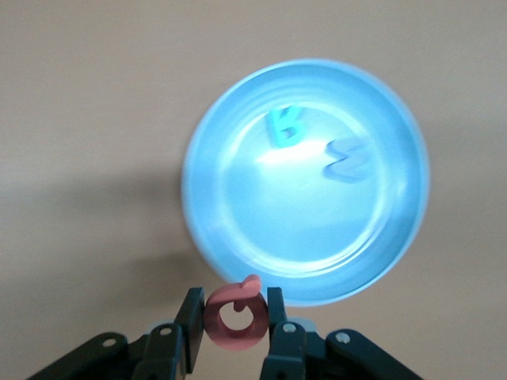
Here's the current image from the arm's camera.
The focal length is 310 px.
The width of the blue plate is 196 mm.
